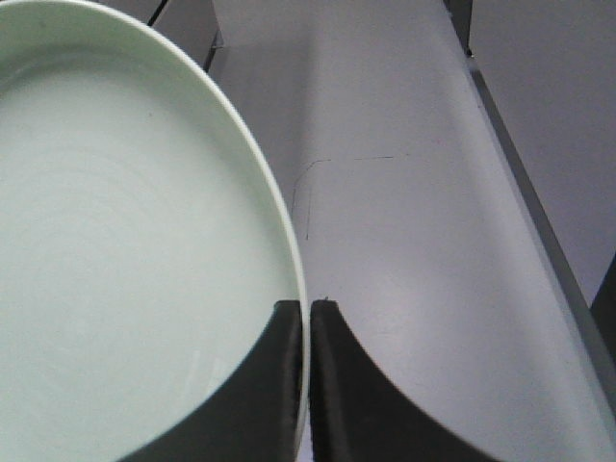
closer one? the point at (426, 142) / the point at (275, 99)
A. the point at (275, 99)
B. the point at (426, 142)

B.

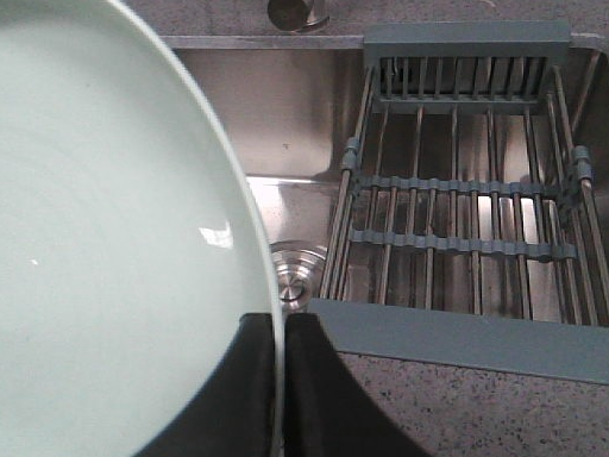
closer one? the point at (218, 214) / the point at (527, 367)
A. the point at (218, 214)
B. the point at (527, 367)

A.

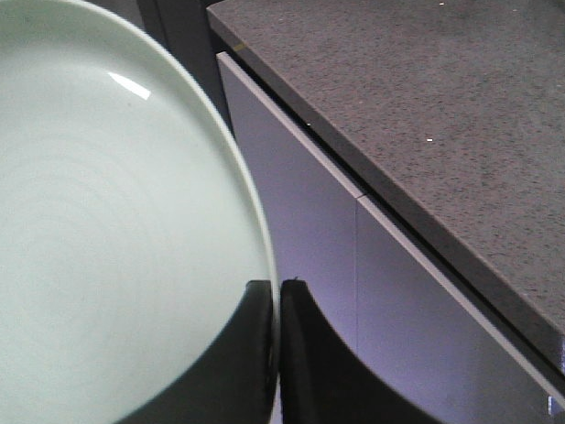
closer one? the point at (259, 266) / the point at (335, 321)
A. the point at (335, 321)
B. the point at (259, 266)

B.

